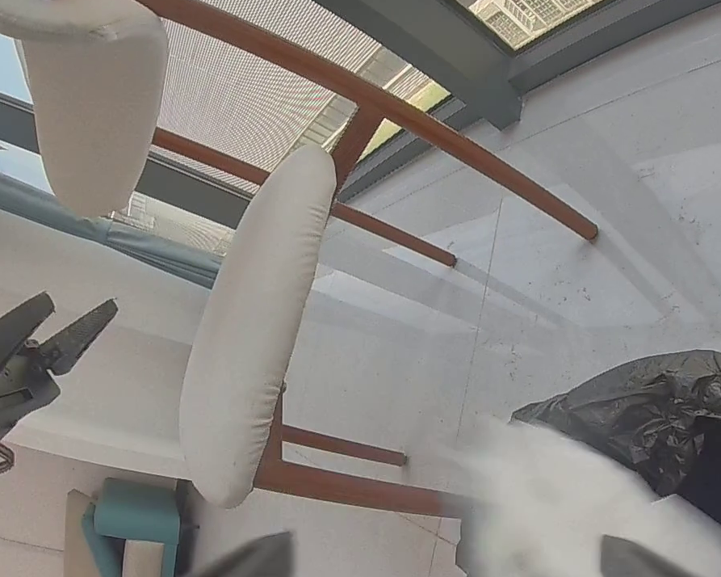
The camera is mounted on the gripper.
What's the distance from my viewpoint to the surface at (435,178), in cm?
105.4
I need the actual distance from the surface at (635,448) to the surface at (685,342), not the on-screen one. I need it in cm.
25.9
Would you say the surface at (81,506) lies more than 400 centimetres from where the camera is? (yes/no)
no
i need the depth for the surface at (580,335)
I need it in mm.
532
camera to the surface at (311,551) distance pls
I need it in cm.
100.0
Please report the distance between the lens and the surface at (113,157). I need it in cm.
52.9
